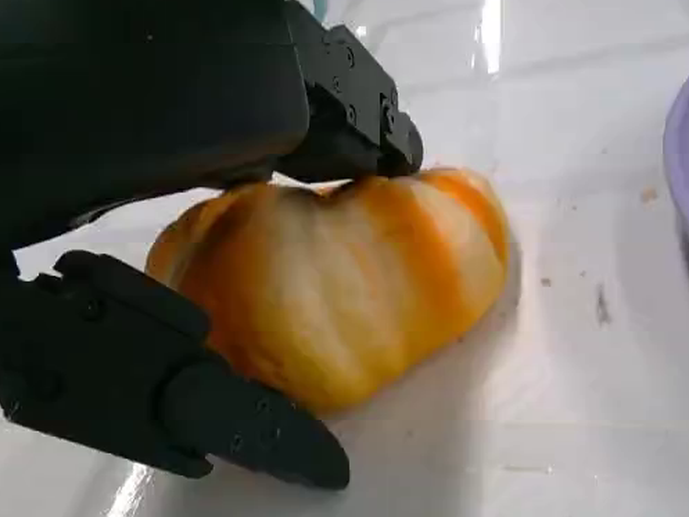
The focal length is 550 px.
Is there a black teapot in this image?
no
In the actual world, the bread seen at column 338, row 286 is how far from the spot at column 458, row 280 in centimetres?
3.2 centimeters
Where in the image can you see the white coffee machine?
I can't see the white coffee machine here.
